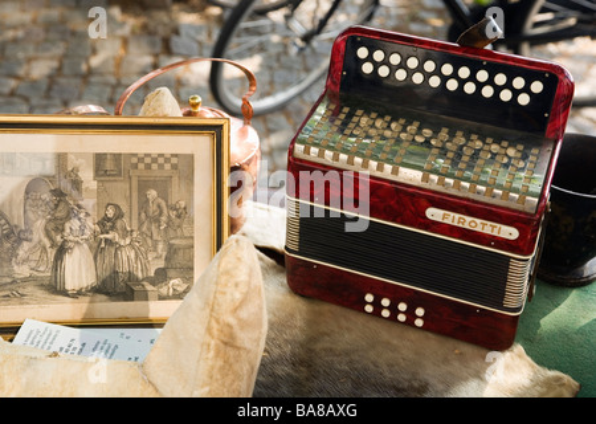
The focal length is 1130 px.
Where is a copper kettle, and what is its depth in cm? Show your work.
Location: (237, 130)
Edge pixels: (170, 64), (256, 184)
Apparent span = √((256 − 170)² + (184 − 64)²) = 148 px
True span ≈ 16.8 cm
Distance from the camera = focal length × true span / apparent span = 1130 × 16.8 / 148 = 128.3 cm
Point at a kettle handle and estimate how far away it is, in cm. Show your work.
Location: (188, 61)
Edge pixels: (130, 85), (256, 84)
Apparent span = √((256 − 130)² + (85 − 84)²) = 126 px
True span ≈ 14.5 cm
Distance from the camera = focal length × true span / apparent span = 1130 × 14.5 / 126 = 130.0 cm
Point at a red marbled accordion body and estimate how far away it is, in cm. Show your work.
Location: (424, 184)
Edge pixels: (403, 322), (448, 44)
Apparent span = √((448 − 403)² + (322 − 44)²) = 282 px
True span ≈ 29.7 cm
Distance from the camera = focal length × true span / apparent span = 1130 × 29.7 / 282 = 119.0 cm
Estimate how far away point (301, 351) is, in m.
1.20
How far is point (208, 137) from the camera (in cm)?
111.9
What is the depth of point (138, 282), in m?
1.15
